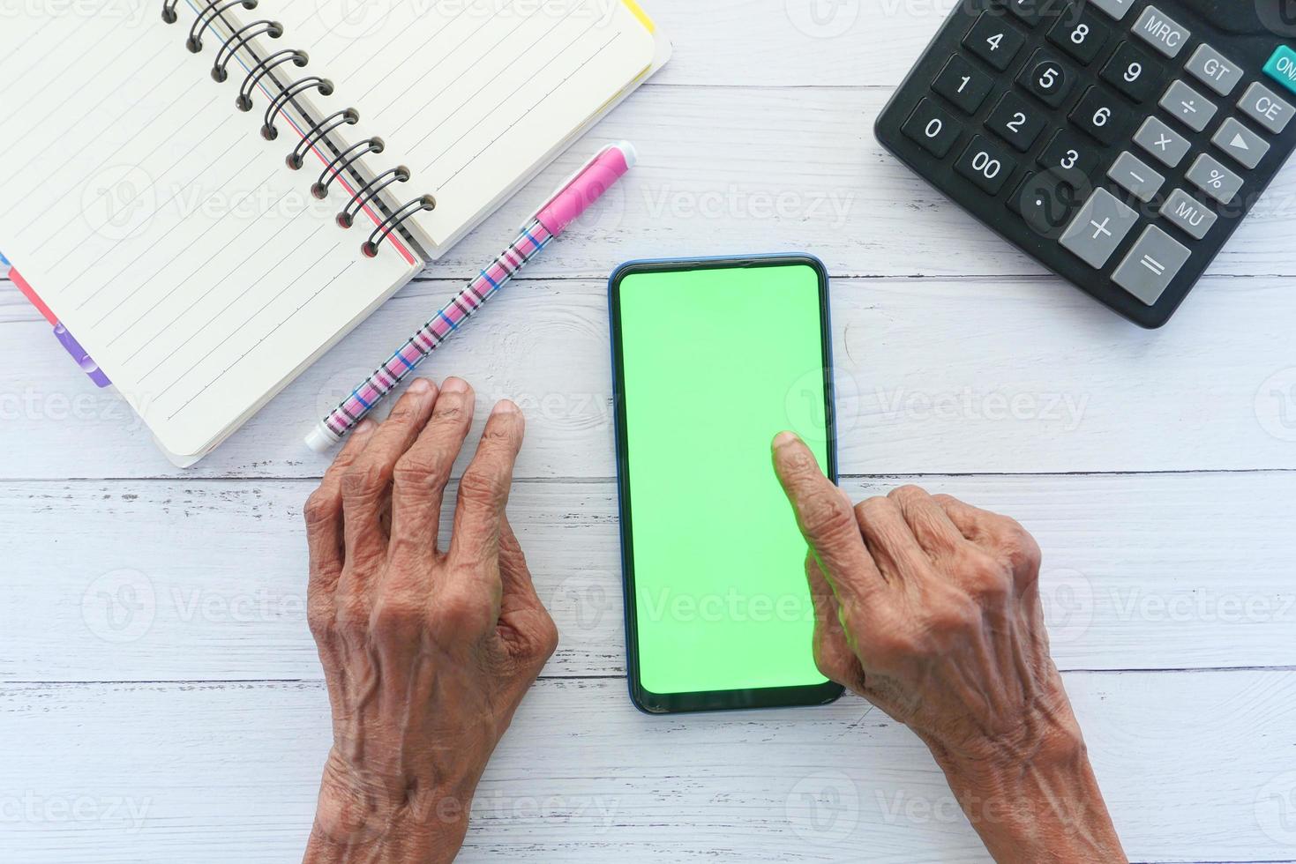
Input: Not the length, the width: how wide is the pink pen cap? Report lengths in cm.
Output: Edge to edge, the pink pen cap spans 1.2 cm.
Input: need width of the gray calculator key near (1099, 228)
Report lengths in cm.
Output: For the gray calculator key near (1099, 228), the width is 1.8 cm.
Input: Depth to the smartphone, please. Report lengths in cm.
Output: The camera is separated from the smartphone by 37.9 cm.
Input: What gripper opening do I need for the smartphone? Report lengths in cm.
Output: For the smartphone, the width is 7.8 cm.
Input: Which object is physically larger, the pink pen cap or the smartphone?
Output: Measured along its longest side, the larger of the smartphone and the pink pen cap is the smartphone.
Input: Could you estimate how far the pink pen cap is from the camera? Report lengths in cm.
Output: In camera coordinates, the pink pen cap has a depth of 37.2 cm.
